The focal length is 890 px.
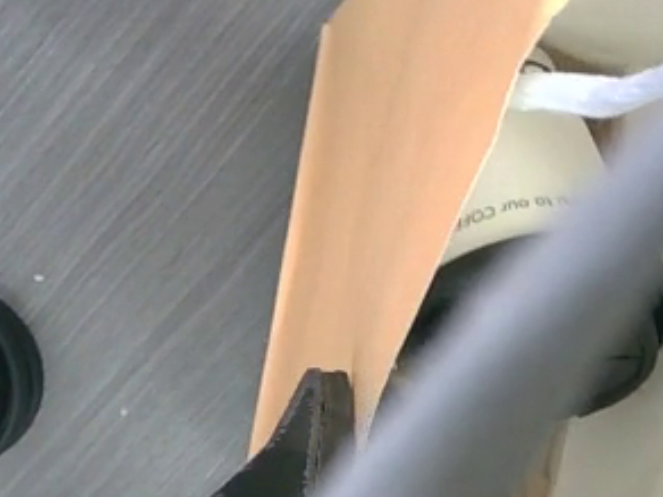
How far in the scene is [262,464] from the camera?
10.0cm

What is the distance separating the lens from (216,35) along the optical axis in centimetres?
38.7

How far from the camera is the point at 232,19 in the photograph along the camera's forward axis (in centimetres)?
38.5

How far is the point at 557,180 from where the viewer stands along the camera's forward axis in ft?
0.859

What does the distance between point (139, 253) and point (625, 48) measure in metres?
0.228

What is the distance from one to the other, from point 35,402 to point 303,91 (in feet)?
0.613

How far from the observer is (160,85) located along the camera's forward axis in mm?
392

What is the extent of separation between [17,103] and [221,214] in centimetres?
10.0

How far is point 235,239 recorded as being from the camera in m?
0.402

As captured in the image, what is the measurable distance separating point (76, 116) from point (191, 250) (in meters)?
0.077

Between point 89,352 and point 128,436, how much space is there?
44mm

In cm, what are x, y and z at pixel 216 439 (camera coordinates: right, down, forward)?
(-5.4, 9.0, 42.0)

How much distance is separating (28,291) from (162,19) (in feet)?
0.448

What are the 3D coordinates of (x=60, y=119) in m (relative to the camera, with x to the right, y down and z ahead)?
(-0.118, -0.056, 0.396)

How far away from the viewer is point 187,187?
39.9 cm

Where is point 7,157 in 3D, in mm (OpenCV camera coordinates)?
(-142, -40, 400)

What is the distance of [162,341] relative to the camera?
16.23 inches

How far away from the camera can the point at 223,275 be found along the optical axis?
0.405 m
